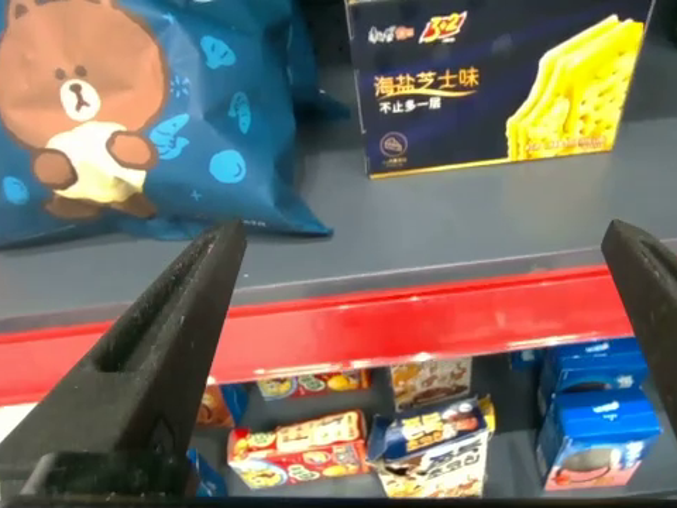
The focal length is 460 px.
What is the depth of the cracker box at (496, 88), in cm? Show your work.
Physical size ~ 16.4 cm
Edge pixels: (357, 88), (628, 88)
Apparent size = 628 - 357 = 271 px
Distance = focal length * physical size / apparent size = 460 * 16.4 / 271 = 27.8 cm
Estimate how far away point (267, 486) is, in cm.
58.8
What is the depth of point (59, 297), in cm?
26.1
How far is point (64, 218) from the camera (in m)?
0.265
